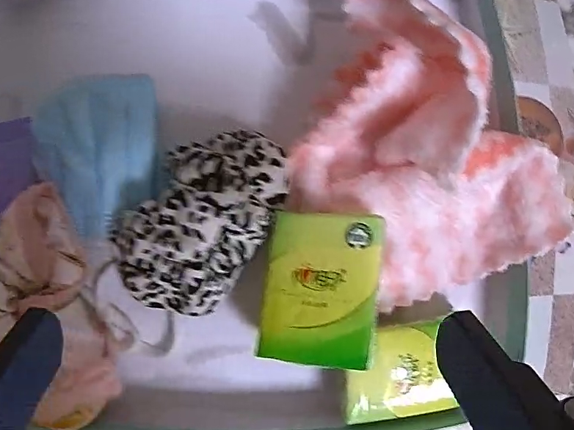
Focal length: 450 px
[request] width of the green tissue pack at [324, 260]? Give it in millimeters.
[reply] 45 mm
